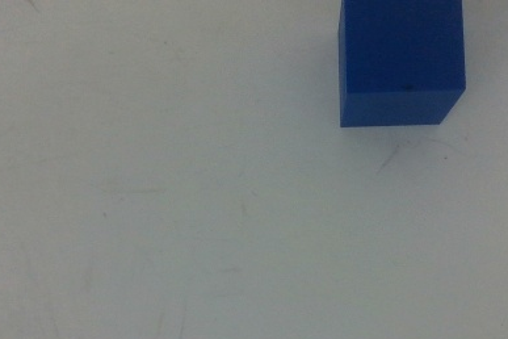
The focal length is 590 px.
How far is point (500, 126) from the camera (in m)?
0.296
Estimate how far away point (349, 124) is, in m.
0.294
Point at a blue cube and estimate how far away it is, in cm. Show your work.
Location: (403, 59)
Opposite edges: (339, 63), (465, 63)
Apparent size = 465 - 339 = 126 px
Actual size ≈ 5.2 cm
Distance from the camera = focal length × actual size / apparent size = 590 × 5.2 / 126 = 24.3 cm
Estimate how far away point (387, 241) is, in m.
0.292
